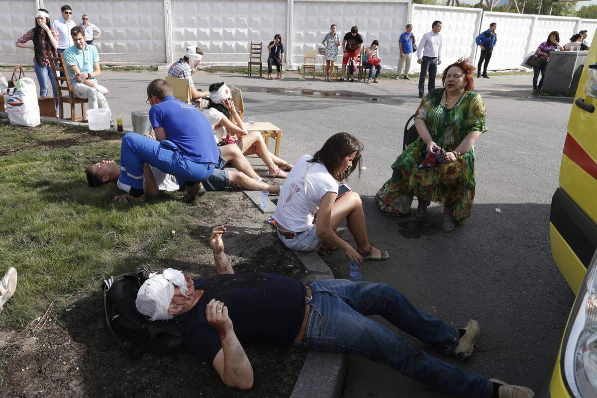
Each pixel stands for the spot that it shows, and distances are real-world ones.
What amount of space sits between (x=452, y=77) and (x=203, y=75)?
12.8m

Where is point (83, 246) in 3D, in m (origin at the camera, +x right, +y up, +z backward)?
(-1.69, -0.37, -3.61)

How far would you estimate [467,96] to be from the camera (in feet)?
14.5

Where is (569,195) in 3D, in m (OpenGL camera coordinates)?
(1.55, 0.02, -2.62)

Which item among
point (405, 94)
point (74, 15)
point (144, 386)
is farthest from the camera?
point (74, 15)

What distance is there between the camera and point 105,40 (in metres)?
17.3

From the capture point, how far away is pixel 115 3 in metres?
16.9

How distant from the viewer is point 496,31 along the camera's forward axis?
20.0 m

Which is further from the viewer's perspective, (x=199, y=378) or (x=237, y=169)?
(x=237, y=169)

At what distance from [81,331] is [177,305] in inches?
28.8

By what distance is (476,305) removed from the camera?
10.9 feet

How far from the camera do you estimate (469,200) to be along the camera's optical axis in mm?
4473

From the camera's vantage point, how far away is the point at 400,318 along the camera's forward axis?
8.95ft

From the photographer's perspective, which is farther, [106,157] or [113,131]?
[113,131]

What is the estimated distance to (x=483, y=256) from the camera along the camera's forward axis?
402 centimetres

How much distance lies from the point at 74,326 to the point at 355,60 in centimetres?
1488

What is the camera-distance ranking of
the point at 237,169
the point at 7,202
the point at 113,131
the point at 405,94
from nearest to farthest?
the point at 7,202 → the point at 237,169 → the point at 113,131 → the point at 405,94

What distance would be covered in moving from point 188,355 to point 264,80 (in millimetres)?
13688

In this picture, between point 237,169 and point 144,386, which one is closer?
point 144,386

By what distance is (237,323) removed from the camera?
8.12 ft

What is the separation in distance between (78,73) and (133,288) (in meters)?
6.39

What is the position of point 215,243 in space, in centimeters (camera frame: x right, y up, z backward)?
(-55, -29, -303)

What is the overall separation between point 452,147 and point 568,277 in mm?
2219
